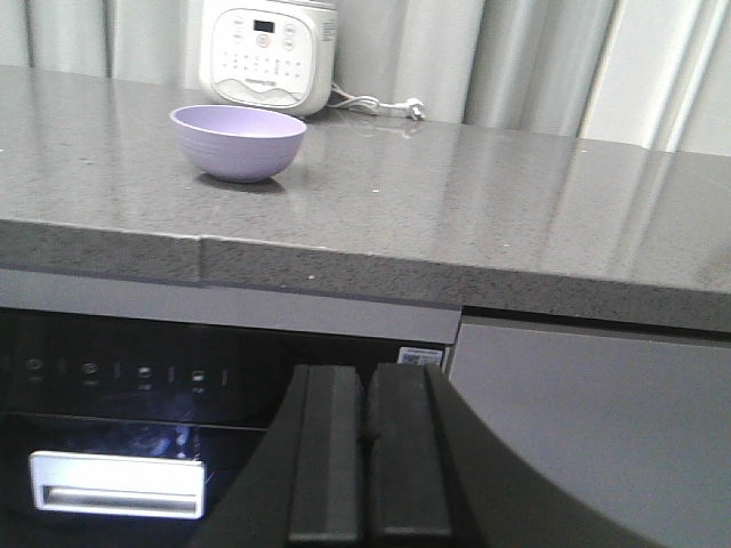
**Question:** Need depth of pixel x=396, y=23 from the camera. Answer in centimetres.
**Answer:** 100.6

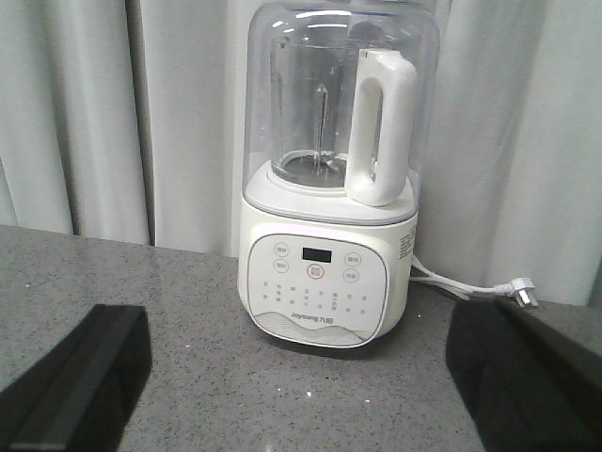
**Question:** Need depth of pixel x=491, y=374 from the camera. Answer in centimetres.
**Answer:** 8.4

